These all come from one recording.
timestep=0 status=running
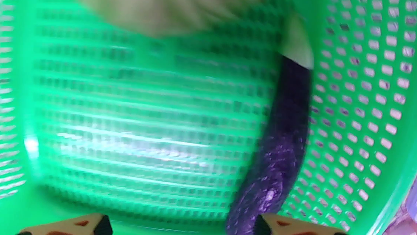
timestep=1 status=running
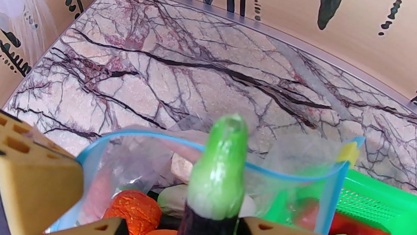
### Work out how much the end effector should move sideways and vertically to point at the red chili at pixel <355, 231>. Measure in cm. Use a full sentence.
To center the red chili at pixel <355, 231> on the tool axis, the gripper moves 21.9 cm right and 17.9 cm down.

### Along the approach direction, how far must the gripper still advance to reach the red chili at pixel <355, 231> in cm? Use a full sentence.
The remaining forward travel before the fingers are even with the red chili at pixel <355, 231> is 4.4 cm.

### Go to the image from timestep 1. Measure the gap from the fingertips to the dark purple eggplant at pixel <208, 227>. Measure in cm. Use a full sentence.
The dark purple eggplant at pixel <208, 227> sits 1.4 cm from the gripper's fingertips.

